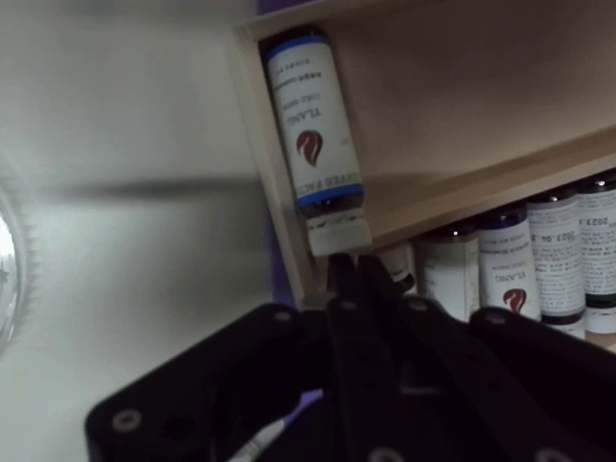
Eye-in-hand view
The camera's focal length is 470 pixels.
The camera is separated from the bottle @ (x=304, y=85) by 0.165 m.
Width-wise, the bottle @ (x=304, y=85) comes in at 0.024 m.
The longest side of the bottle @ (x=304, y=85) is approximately 0.082 m.
